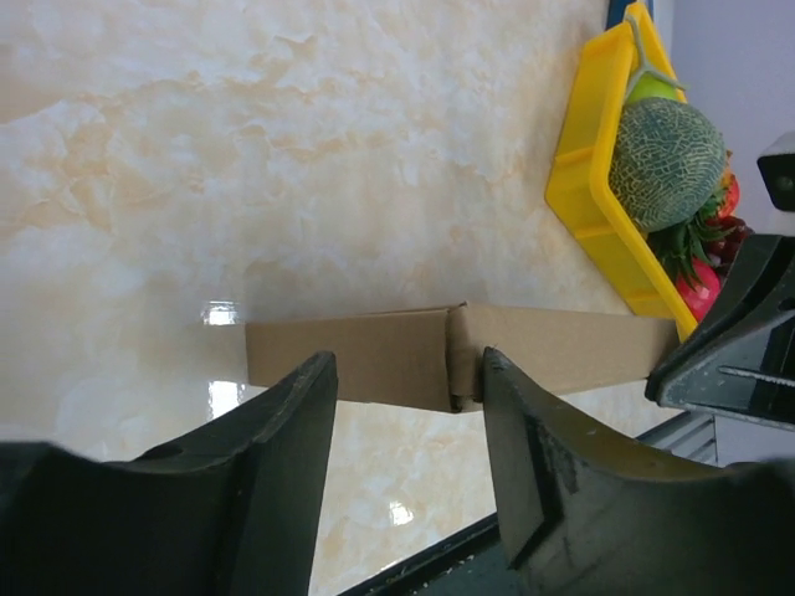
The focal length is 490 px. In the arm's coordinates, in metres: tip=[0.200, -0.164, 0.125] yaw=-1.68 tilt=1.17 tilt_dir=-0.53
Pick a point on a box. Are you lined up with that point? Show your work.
Box: pixel (360, 358)
Spot straight below the gripper: (390, 361)
Error right in the picture ≈ 0.005 m (measured parallel to the ground, though from here the point appears left of the landing spot)
Error up in the picture ≈ 0.002 m
Picture right, in the arm's axes = (cos(yaw), sin(yaw)) = (cos(-1.68), sin(-1.68)) = (-0.109, -0.994)
Picture up, in the arm's axes = (-sin(yaw), cos(yaw)) = (0.994, -0.109)
Move = error right × picture right + error up × picture up = 0.005 × (-0.109, -0.994) + 0.002 × (0.994, -0.109) = (0.001, -0.005) m
Target = tip + move = (0.200, -0.164) + (0.001, -0.005) = (0.201, -0.169) m
Distance to move = √(0.001² + (-0.005)²) = 0.005 m
Lined up (within 0.02 m)? 0.005 < 0.02, so yes
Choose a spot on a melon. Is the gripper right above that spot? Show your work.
Melon: pixel (668, 162)
Spot straight below the gripper: (390, 361)
Error right in the picture ≈ 0.311 m
Error up in the picture ≈ 0.162 m
Picture right, in the arm's axes = (cos(yaw), sin(yaw)) = (cos(-1.68), sin(-1.68)) = (-0.109, -0.994)
Picture up, in the arm's axes = (-sin(yaw), cos(yaw)) = (0.994, -0.109)
Move = error right × picture right + error up × picture up = 0.311 × (-0.109, -0.994) + 0.162 × (0.994, -0.109) = (0.127, -0.327) m
Target = tip + move = (0.200, -0.164) + (0.127, -0.327) = (0.327, -0.491) m
Distance to move = √(0.127² + (-0.327)²) = 0.351 m
Lined up (within 0.02 m)? 0.351 ≥ 0.02, so no
